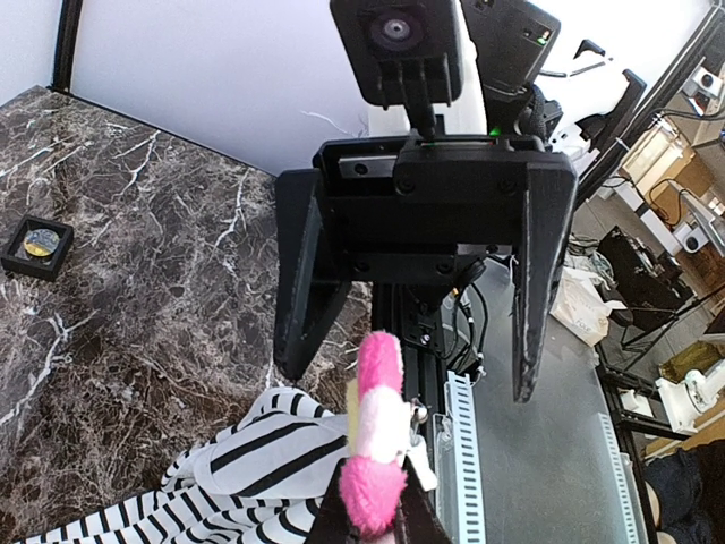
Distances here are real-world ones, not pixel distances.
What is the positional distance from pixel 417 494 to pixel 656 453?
1016mm

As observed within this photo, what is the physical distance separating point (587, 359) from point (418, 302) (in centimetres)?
45.5

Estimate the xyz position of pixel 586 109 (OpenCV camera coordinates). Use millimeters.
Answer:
(227, -159, 321)

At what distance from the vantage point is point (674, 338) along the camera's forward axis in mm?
3241

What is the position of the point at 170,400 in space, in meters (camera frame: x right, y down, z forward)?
(-0.175, 0.123, 0.318)

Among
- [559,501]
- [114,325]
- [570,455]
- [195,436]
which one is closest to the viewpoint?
[195,436]

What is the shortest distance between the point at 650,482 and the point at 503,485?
0.556 meters

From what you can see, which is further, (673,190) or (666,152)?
(666,152)

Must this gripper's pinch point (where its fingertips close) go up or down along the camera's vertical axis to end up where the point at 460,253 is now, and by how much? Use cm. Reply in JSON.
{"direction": "up", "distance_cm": 6.1}

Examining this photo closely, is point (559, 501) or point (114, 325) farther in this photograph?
point (559, 501)

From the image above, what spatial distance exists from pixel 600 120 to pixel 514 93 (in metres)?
0.307

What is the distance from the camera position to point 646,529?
0.454 m

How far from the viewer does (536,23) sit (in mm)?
153

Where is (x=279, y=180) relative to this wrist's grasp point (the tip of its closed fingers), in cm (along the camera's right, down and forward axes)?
(-3.5, -9.0, 6.1)

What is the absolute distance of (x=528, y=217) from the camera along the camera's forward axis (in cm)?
12.0

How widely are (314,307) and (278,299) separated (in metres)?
0.028

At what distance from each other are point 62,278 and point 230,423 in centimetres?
23.7

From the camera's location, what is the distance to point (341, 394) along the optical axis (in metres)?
0.412

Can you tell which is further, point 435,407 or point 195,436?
point 435,407

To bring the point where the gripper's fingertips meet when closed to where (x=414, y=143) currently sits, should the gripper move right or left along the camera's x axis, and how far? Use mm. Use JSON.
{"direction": "right", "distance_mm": 20}

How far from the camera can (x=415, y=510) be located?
0.220 ft

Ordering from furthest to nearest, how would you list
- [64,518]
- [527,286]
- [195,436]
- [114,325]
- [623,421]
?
[623,421] → [114,325] → [195,436] → [64,518] → [527,286]

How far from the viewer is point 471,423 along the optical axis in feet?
1.524

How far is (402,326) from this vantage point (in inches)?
20.27

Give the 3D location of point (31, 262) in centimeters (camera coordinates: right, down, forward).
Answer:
(-34.1, -0.6, 30.3)

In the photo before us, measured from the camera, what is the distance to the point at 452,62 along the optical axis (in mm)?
113

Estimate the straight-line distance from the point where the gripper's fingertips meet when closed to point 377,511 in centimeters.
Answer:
3.1
